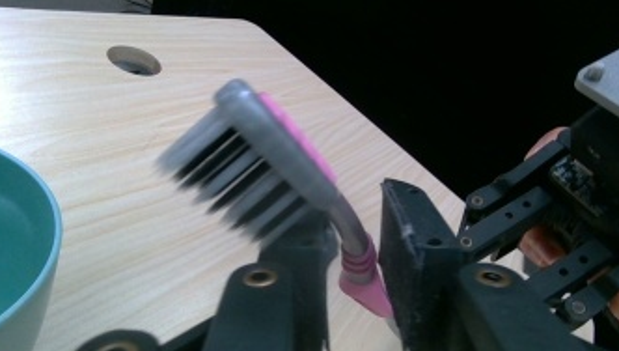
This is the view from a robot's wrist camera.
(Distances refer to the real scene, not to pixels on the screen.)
Between the point at (495,252) and the point at (444,275), the distance is 15.2 cm.
Taking the point at (94,23) as the reference, the point at (381,155) is farther away by 8.4 cm.
Measured from the camera, the point at (444,275) is 7.7 cm away.
From the camera's viewpoint, the closer of the point at (120,12) and the point at (606,178) is the point at (606,178).
The camera is separated from the point at (495,252) by 20.9 cm.
Seen from the camera, the point at (532,193) lies at a depth of 18.9 cm.
